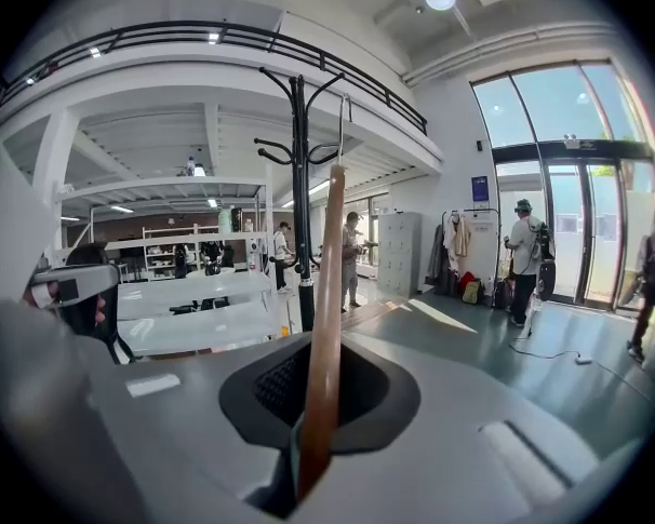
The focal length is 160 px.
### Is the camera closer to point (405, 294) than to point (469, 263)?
no

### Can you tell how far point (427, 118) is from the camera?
2.37 m

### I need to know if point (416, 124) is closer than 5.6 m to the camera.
yes

